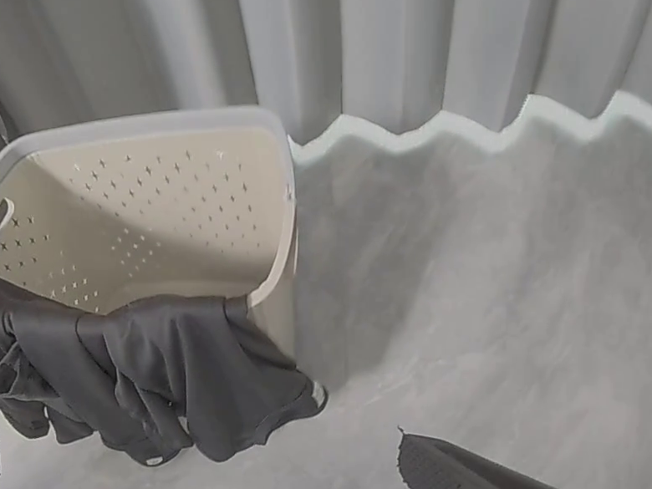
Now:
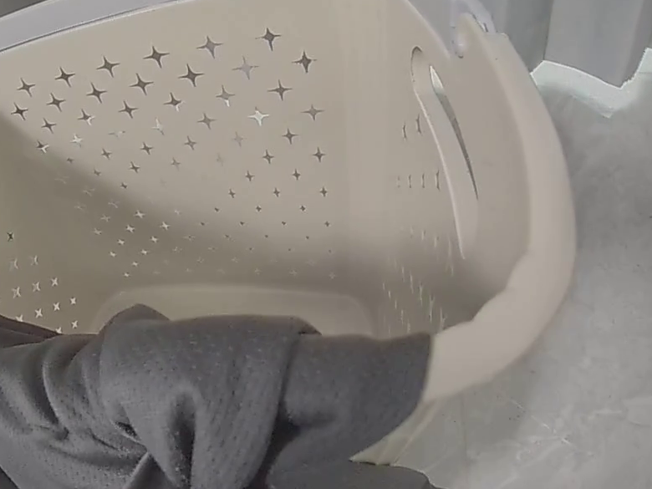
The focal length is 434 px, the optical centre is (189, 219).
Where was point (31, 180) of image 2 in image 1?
[73, 218]
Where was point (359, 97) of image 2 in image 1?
[267, 184]
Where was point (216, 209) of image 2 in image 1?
[190, 235]
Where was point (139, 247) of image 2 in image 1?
[140, 257]
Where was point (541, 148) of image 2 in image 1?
[283, 251]
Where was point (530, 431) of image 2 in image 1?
[388, 372]
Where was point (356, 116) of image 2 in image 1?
[267, 192]
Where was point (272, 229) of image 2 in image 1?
[225, 247]
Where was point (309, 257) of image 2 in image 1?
[249, 264]
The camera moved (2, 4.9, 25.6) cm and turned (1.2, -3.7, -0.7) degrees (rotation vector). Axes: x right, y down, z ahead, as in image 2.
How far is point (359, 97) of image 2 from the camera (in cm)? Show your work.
Same point in image 1: (267, 184)
Lens distortion: too large to triangulate
Depth by eye ≈ 26.7 cm
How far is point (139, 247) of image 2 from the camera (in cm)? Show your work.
Same point in image 1: (140, 257)
Lens distortion: small
With the camera's turn undone = (140, 257) rotated by (-1.2, 3.7, 0.7) degrees = (168, 266)
Parallax in x = 168 − 139 = 29 px
Pixels from centre = 168 − 189 = -21 px
Depth = (focal length × move right − pixels from centre × move ahead) / parallax = (434 × 2 − (-21) × 25.6) / 29 = (868 − (-537.6)) / 29 = 1405.6 / 29 = 48.5 cm
